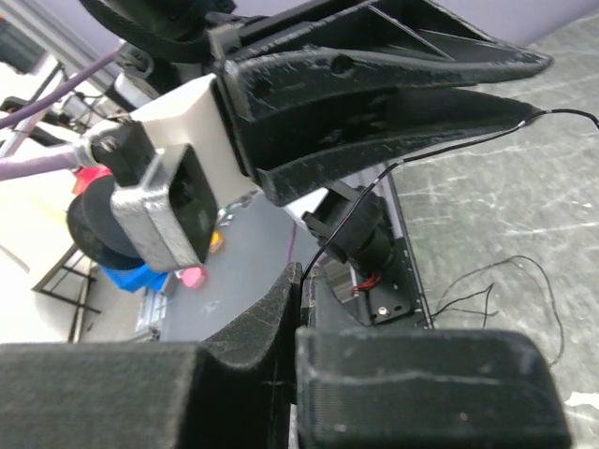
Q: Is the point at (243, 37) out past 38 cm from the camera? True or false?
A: False
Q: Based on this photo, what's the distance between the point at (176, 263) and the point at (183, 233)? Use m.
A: Roughly 0.017 m.
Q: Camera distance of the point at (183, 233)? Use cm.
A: I'd estimate 16.0 cm.
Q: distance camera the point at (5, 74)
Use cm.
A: 305.5 cm from the camera.
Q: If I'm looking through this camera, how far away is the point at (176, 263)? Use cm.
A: Roughly 17.0 cm from the viewpoint.
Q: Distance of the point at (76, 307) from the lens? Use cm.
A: 255.7 cm, roughly.
